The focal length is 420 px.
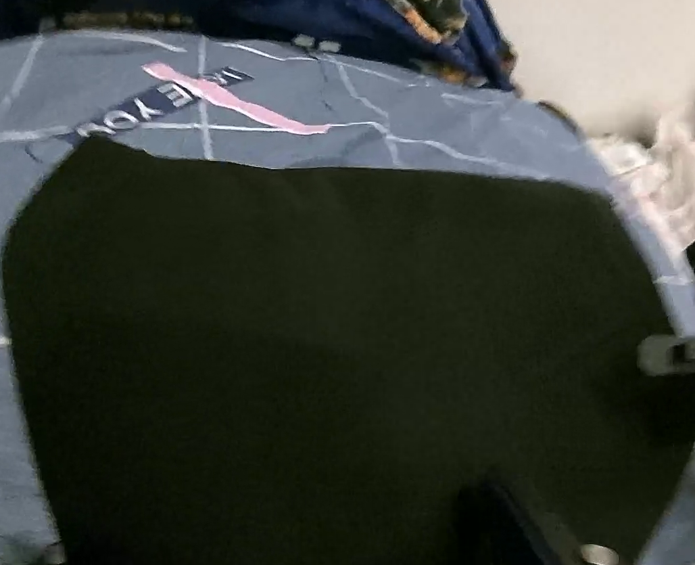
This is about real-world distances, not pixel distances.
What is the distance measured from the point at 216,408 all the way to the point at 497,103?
51.8cm

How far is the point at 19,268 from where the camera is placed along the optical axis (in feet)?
0.38

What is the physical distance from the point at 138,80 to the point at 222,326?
19.5 cm

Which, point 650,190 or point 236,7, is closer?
point 236,7

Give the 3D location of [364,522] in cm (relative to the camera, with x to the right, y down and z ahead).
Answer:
(0.5, 6.3, 9.7)

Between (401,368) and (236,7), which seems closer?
(401,368)

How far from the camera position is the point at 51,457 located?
3.45 inches

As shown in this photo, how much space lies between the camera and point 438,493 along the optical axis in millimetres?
108

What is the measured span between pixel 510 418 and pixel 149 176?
0.532 ft

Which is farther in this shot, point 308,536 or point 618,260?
point 618,260

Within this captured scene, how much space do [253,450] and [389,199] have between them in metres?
0.11

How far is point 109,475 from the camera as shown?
88mm

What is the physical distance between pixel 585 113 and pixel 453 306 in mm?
993

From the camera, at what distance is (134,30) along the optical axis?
24.9 centimetres

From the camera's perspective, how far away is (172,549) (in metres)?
0.08

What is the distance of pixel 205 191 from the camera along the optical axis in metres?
0.14

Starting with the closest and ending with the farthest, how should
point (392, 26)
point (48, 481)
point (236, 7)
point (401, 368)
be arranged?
1. point (48, 481)
2. point (401, 368)
3. point (236, 7)
4. point (392, 26)

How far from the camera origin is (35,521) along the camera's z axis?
0.08 meters

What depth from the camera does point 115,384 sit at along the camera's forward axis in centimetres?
10.1

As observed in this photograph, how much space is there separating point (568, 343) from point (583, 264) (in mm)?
47

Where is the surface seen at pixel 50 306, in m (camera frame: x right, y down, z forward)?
(-0.096, 0.004, 0.109)

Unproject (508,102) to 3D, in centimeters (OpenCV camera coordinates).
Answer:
(22.5, -26.2, 51.9)

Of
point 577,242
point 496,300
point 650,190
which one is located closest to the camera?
point 496,300
